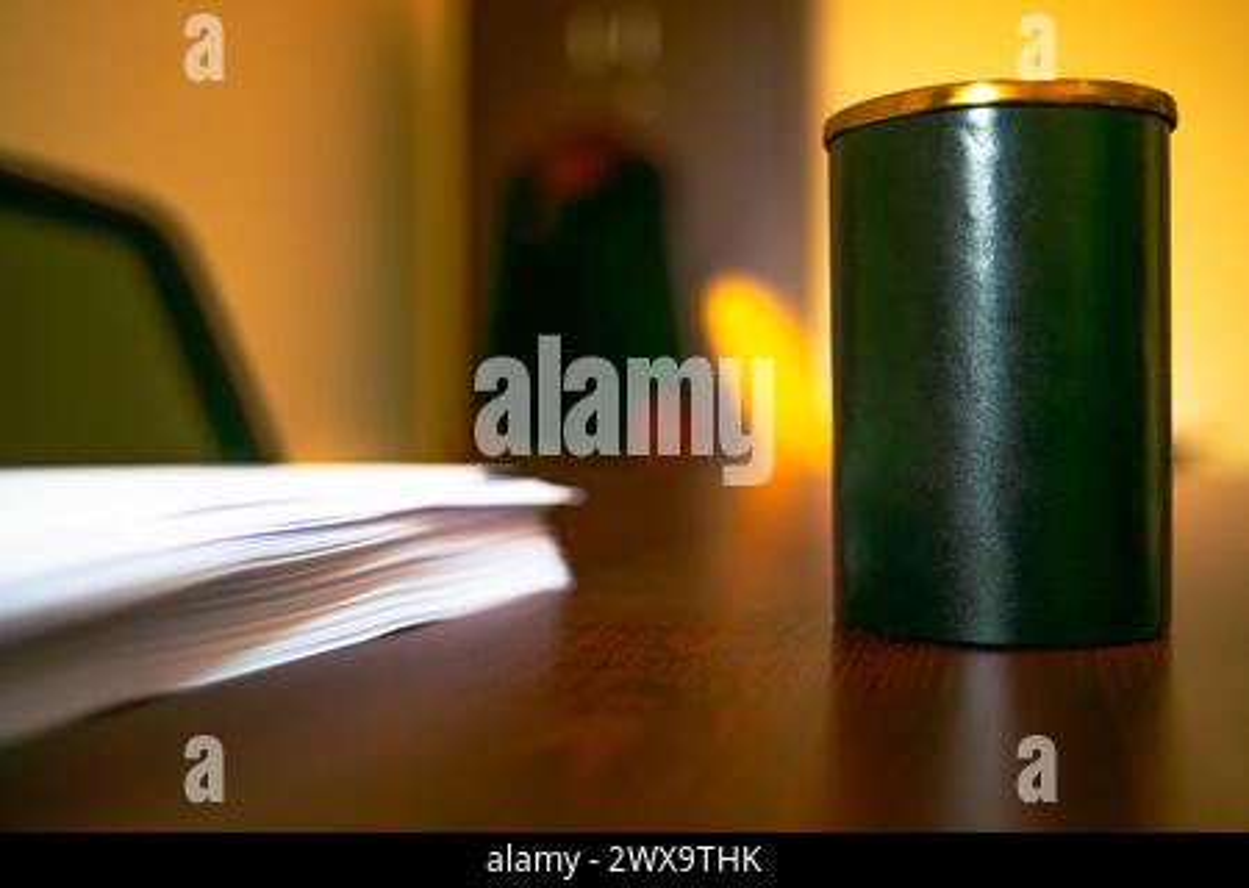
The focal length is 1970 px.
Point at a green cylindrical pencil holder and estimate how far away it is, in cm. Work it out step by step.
Location: (1003, 364)
Endpoints: (1003, 81), (1003, 642)
Size in pixels = 642 - 81 = 561 px
Physical size ≈ 10.8 cm
Distance from the camera = focal length · physical size / size in pixels = 1970 · 10.8 / 561 = 37.9 cm
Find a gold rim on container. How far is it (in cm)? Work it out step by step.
Location: (1003, 98)
Endpoints: (825, 123), (1172, 98)
Size in pixels = √((1172 - 825)² + (123 - 98)²) = 348 px
Physical size ≈ 6.6 cm
Distance from the camera = focal length · physical size / size in pixels = 1970 · 6.6 / 348 = 37.4 cm
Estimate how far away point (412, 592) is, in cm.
40.5
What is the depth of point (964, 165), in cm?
37.7
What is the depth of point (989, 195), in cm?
37.6
